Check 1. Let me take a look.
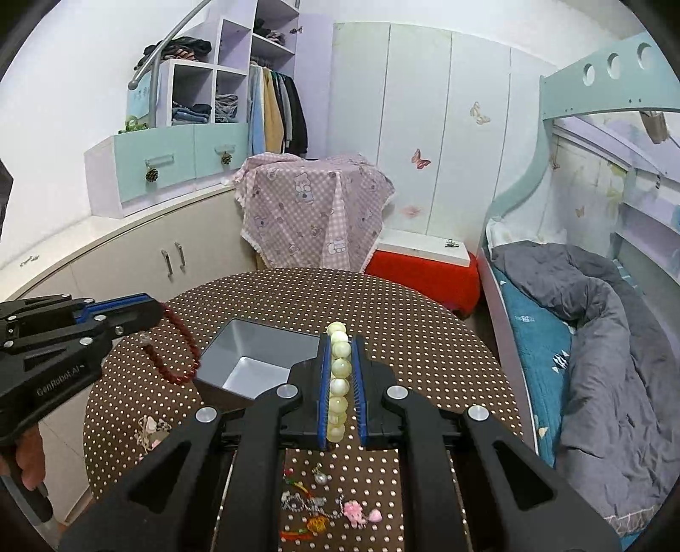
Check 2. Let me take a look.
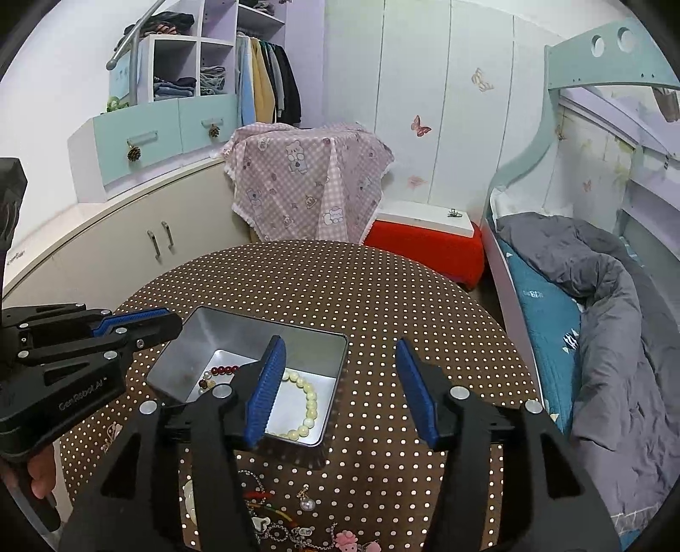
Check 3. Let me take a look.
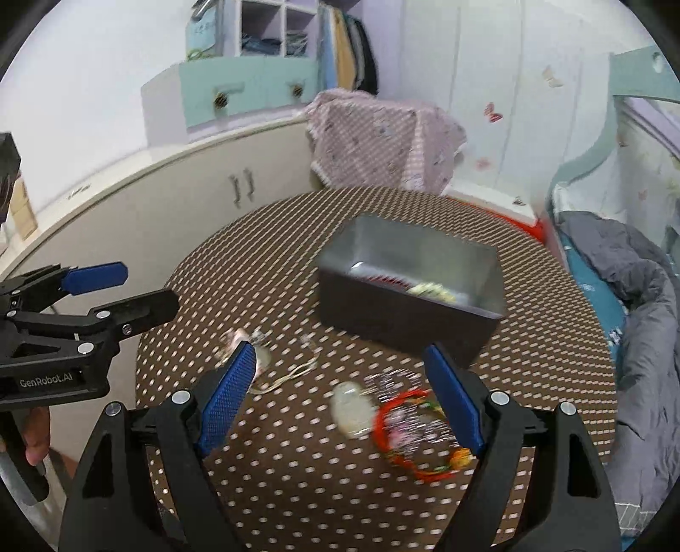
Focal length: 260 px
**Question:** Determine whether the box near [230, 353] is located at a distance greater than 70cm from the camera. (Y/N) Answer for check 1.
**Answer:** N

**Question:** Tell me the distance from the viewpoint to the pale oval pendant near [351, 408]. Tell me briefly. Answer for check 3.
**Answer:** Depth: 16.7cm.

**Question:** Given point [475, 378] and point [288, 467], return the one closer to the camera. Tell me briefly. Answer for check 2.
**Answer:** Closer: point [288, 467]

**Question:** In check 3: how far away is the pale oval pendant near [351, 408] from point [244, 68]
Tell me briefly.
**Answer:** 103.8cm

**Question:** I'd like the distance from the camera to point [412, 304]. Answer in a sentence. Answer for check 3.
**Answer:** The depth is 17.2cm.

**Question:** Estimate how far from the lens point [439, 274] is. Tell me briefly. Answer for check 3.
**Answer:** About 25.3cm.

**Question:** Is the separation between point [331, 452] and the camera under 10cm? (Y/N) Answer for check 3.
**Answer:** N

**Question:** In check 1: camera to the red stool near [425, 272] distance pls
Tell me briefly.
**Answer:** 141.4cm or so.

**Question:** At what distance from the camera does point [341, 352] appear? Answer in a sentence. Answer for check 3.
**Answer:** I'd say 21.1cm.

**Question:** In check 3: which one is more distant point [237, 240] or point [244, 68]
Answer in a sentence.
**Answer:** Point [244, 68] sits farther back.

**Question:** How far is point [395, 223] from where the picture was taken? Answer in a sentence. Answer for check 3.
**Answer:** The depth is 24.1cm.

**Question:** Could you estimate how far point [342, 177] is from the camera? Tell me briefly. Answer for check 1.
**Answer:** Roughly 99.2cm.

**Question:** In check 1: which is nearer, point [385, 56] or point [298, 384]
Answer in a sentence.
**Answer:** It's point [298, 384].

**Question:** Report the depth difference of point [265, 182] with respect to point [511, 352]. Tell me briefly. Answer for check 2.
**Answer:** About 76.3cm further away.

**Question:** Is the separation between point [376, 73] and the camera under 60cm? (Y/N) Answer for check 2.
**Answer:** N

